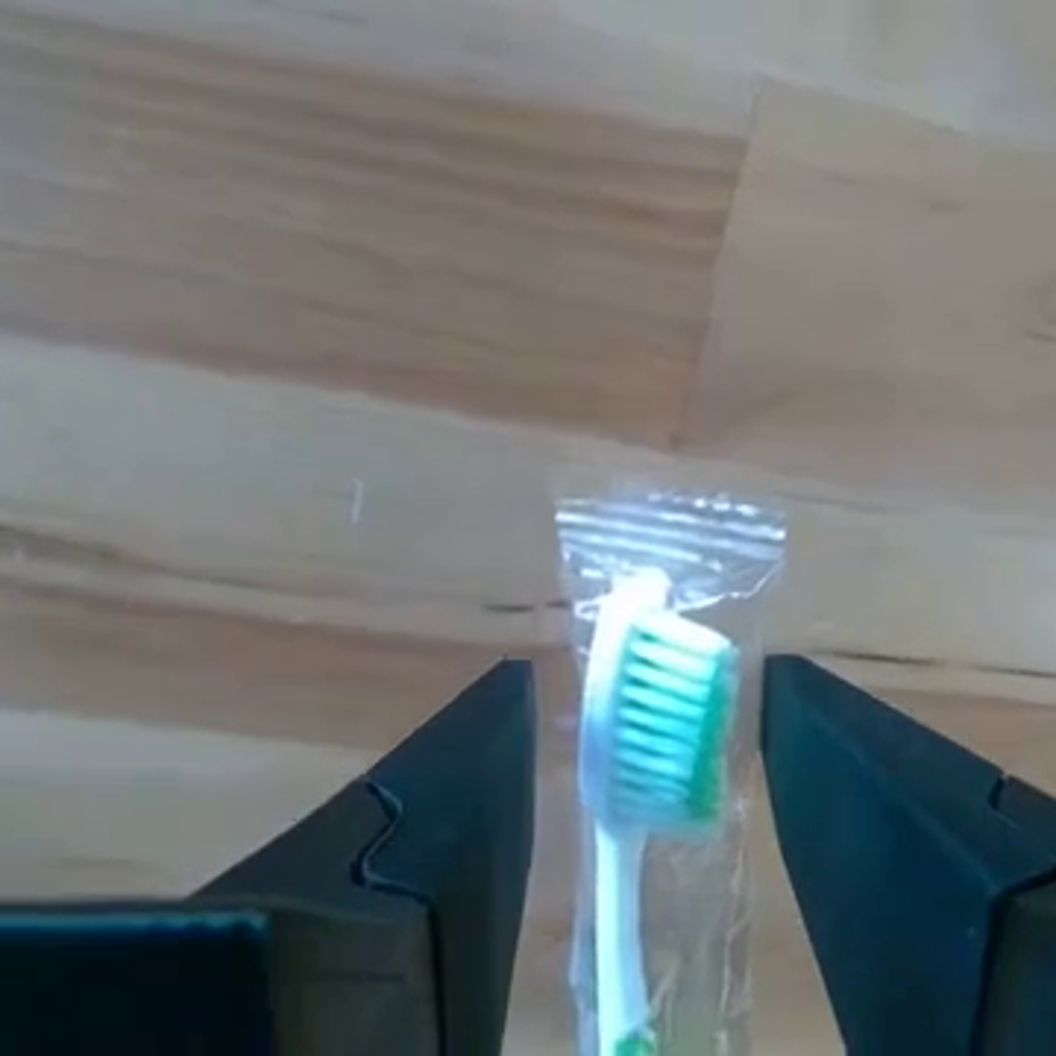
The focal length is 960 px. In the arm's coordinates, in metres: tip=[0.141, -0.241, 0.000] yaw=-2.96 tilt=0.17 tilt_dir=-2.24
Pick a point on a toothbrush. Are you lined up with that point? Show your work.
Toothbrush: pixel (661, 661)
Spot straight below the gripper: (650, 662)
Error right in the image ≈ 0.001 m
Error up in the image ≈ 0.000 m
Image right, in the arm's axes = (cos(yaw), sin(yaw)) = (cos(-2.96), sin(-2.96)) = (-0.984, -0.181)
Image up, in the arm's axes = (-sin(yaw), cos(yaw)) = (0.181, -0.984)
Move = error right × image right + error up × image up = 0.001 × (-0.984, -0.181) + 0.000 × (0.181, -0.984) = (-0.001, 0.000) m
New position = tip + move = (0.141, -0.241) + (-0.001, 0.000) = (0.140, -0.241) m
Distance to move = √((-0.001)² + 0.000²) = 0.001 m
Lined up (within 0.02 m)? 0.001 < 0.02, so yes
